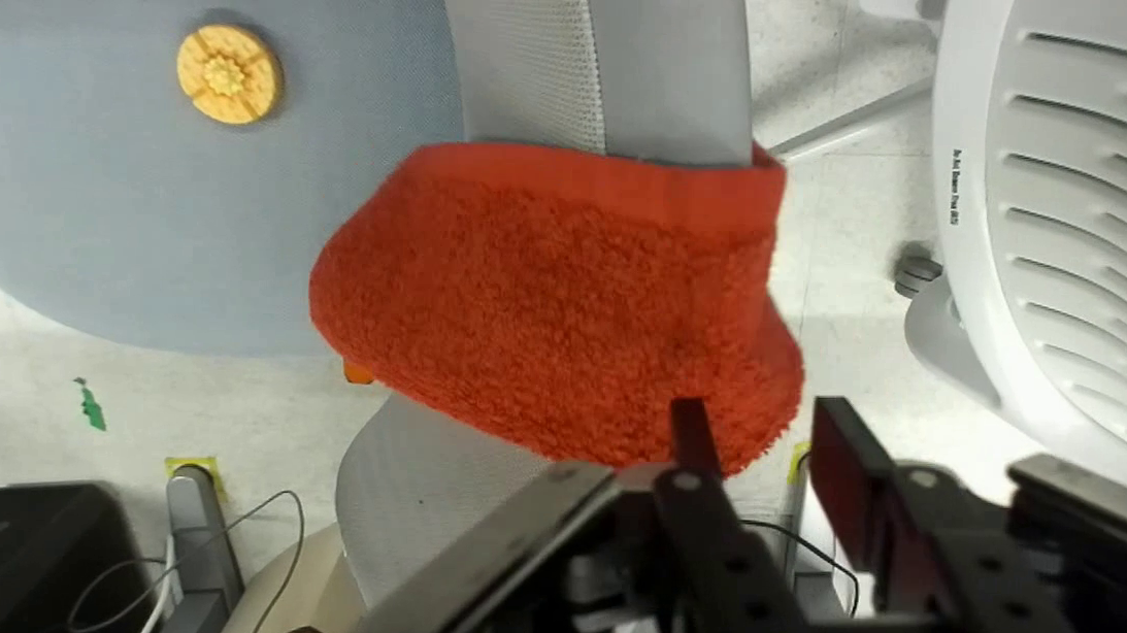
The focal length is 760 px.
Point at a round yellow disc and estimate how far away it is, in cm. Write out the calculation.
Location: (229, 74)
Opposite edges: (177, 75), (282, 75)
Size in pixels = 282 - 177 = 105 px
Physical size ≈ 8.1 cm
Distance from the camera = focal length × physical size / size in pixels = 760 × 8.1 / 105 = 58.6 cm
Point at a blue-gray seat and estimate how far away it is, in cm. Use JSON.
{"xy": [164, 248], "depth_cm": 66.7}
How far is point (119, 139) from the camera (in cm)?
62.5
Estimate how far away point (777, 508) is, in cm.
133.1
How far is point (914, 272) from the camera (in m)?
1.150
